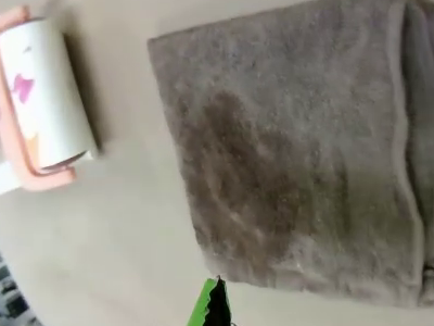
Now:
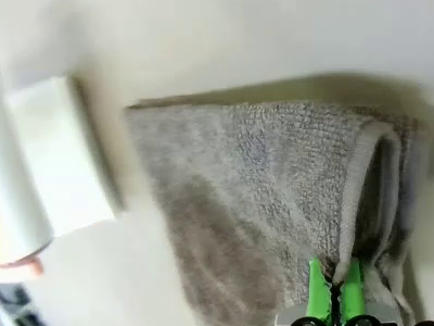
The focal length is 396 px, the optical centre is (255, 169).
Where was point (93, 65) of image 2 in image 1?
[78, 20]
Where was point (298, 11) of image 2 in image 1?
out of view
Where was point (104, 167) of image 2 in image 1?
[86, 115]
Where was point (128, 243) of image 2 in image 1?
[107, 190]
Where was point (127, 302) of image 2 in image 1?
[108, 259]
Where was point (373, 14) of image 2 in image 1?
out of view
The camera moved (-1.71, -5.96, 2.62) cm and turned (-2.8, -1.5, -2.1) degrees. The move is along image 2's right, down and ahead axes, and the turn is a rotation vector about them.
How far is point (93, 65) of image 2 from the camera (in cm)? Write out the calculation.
In image 1: (78, 20)
Lens distortion: too large to triangulate
Estimated depth ≈ 22.2 cm
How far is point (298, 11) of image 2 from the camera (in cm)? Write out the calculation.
In image 1: out of view, so can't triangulate
Estimated depth ≈ 14.1 cm
